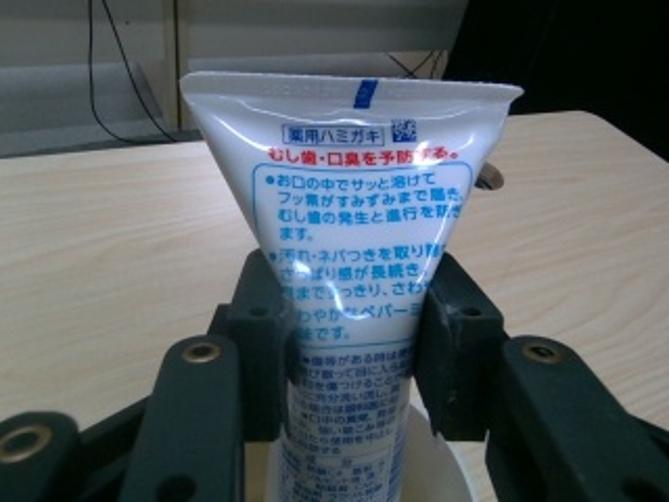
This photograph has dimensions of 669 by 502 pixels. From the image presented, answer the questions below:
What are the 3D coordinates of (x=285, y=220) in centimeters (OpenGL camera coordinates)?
(-0.9, 0.6, -8.4)

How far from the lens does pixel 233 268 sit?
0.282 meters

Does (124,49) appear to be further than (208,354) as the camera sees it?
Yes

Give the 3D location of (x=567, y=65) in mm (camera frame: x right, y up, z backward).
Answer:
(592, 472, -1193)

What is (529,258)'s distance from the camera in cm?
34.7

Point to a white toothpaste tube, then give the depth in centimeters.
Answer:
(352, 210), 8.4 centimeters

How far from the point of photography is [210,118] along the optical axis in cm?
8.2

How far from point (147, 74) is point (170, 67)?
6.8 cm

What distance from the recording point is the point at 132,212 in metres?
0.296

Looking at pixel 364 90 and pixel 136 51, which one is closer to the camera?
pixel 364 90

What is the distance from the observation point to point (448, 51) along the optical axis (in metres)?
1.685

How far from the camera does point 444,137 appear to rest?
85mm

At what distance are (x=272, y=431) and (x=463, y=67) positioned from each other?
1605 millimetres

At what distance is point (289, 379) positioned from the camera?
87mm

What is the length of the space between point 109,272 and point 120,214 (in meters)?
0.051

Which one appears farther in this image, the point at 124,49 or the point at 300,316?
the point at 124,49

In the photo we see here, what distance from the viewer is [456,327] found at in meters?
0.077

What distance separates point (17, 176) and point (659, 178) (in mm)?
573
